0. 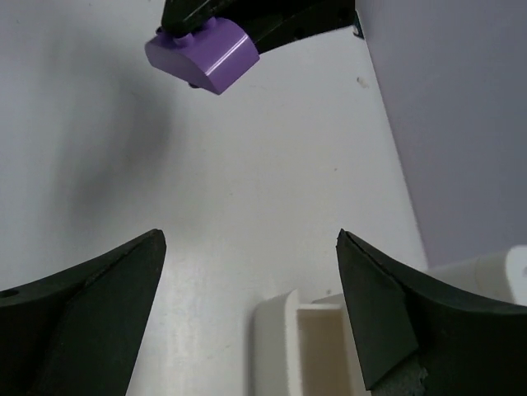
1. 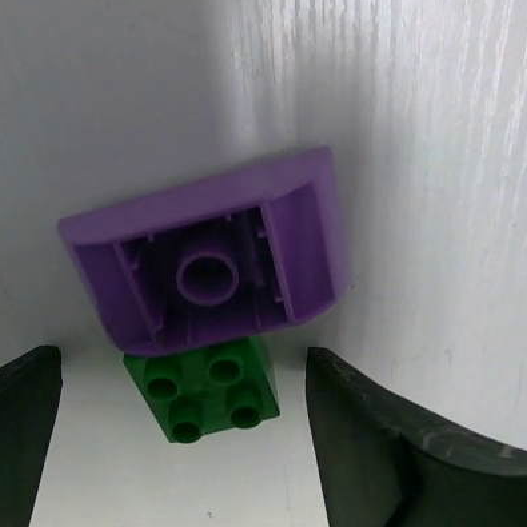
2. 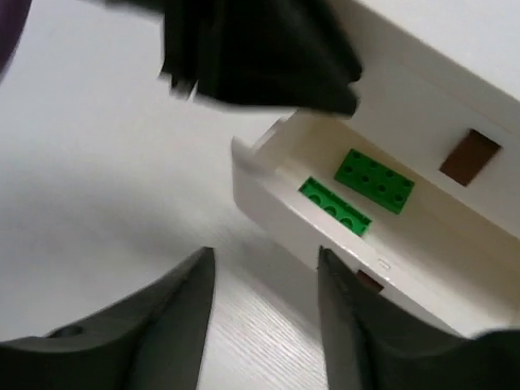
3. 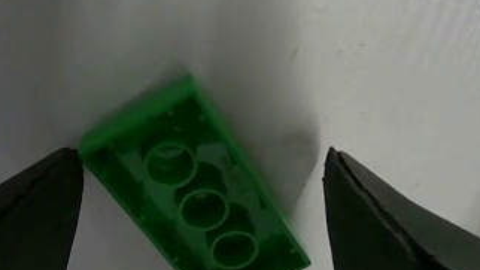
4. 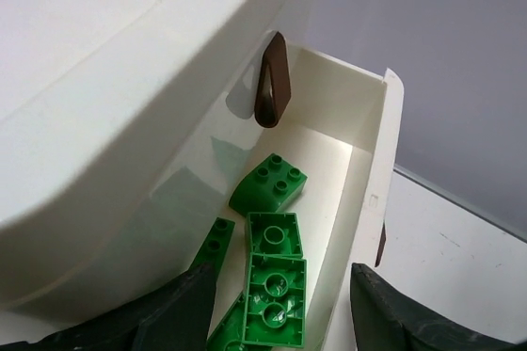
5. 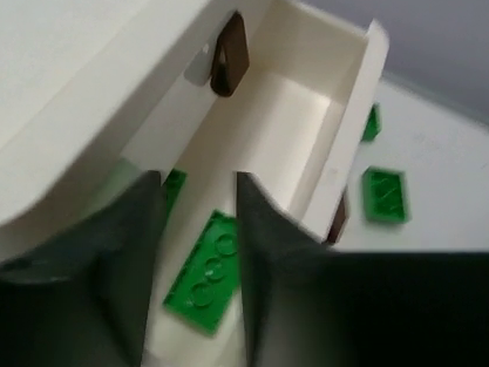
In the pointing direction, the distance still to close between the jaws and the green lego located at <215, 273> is 2 cm.
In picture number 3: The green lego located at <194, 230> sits 2 cm from the gripper's fingertips.
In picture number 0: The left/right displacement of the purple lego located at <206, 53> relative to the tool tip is 2 cm to the left.
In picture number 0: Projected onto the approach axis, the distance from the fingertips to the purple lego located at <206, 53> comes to 7 cm.
